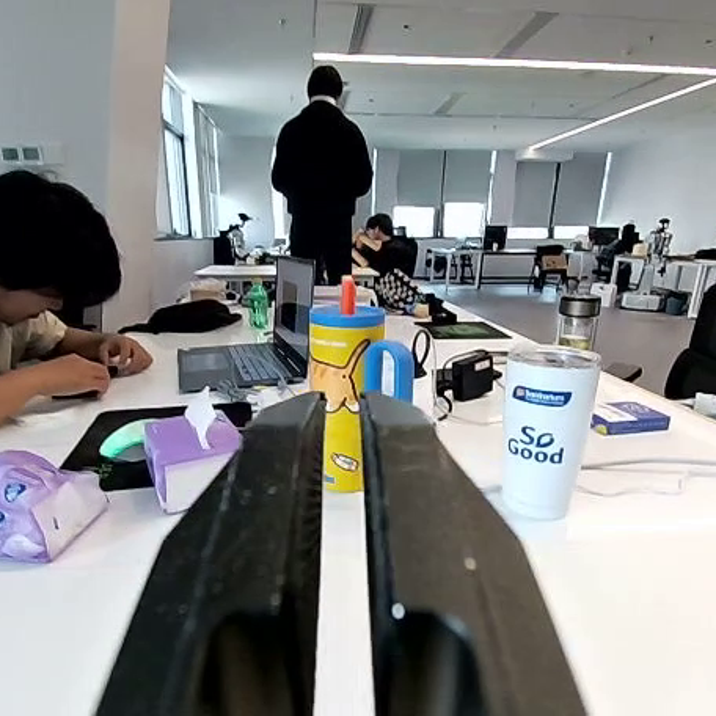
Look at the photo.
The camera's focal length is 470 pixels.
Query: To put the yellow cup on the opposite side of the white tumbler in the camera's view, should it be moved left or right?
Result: Right
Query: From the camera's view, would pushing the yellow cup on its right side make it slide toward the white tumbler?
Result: No
